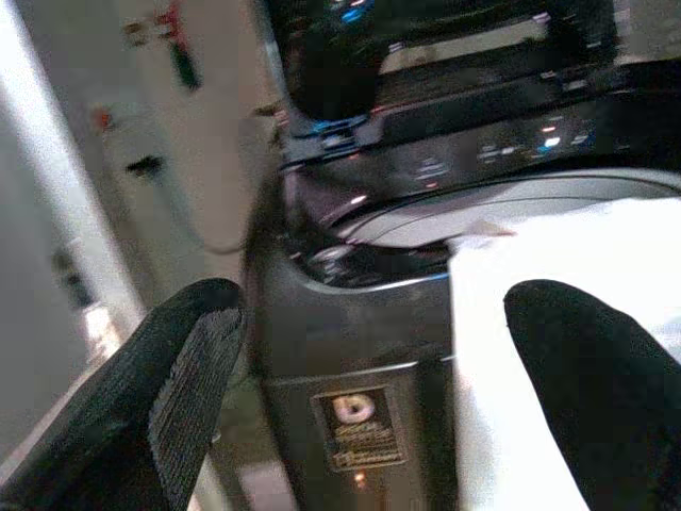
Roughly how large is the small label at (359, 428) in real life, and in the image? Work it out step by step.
True size ≈ 4.9 cm
Edges: (323, 436), (399, 421)
Size in pixels = √((399 - 323)² + (436 - 421)²) = 77 px
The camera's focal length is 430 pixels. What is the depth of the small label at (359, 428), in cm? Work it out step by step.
Depth = focal length · true size / size in pixels = 430 · 4.9 / 77 = 27.4 cm
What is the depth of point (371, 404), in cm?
26.7
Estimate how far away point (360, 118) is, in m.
0.529
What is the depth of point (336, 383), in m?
0.264
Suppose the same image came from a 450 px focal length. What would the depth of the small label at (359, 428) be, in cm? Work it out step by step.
Depth = focal length · true size / size in pixels = 450 · 4.9 / 77 = 28.6 cm
